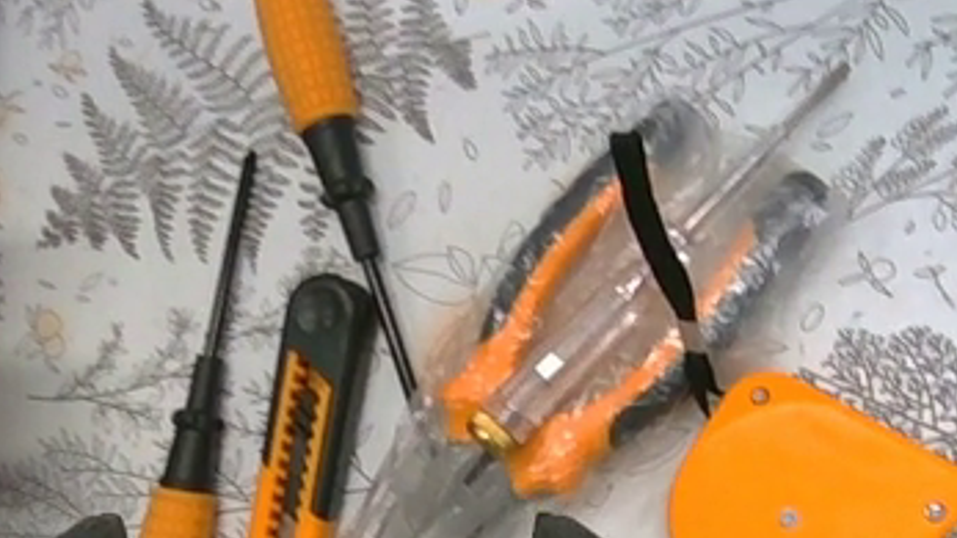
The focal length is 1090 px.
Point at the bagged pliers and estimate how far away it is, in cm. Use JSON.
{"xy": [583, 349], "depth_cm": 27.4}
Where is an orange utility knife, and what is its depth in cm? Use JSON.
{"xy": [329, 313], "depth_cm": 30.8}
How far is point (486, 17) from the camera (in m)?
0.314
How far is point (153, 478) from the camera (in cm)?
34.7
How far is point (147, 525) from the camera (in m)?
0.326
